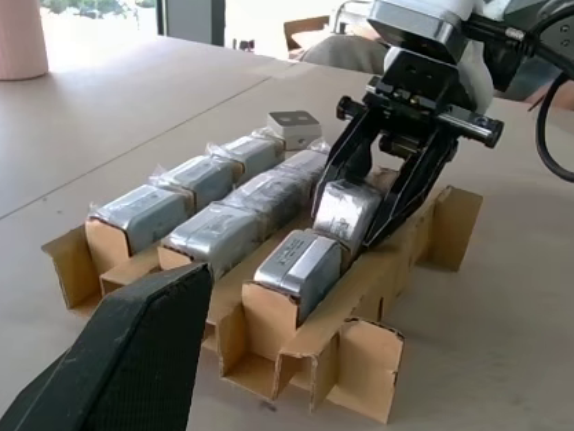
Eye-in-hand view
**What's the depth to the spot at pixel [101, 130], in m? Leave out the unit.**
0.498

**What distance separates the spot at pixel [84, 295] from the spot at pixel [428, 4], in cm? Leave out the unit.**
21.8

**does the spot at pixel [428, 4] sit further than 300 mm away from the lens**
no

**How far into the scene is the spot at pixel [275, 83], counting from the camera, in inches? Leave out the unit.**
26.0

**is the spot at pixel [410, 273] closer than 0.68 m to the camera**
yes

